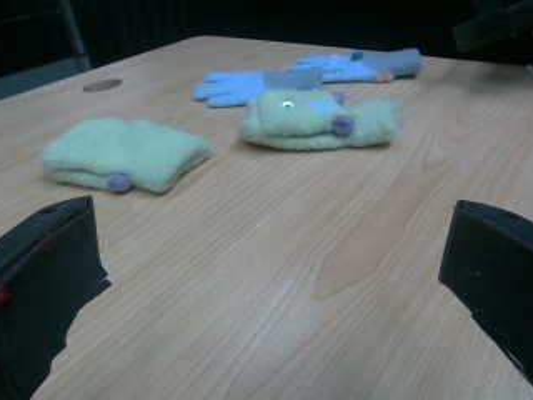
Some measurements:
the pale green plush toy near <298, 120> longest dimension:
110 mm
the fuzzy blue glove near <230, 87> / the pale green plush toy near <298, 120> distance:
136 mm
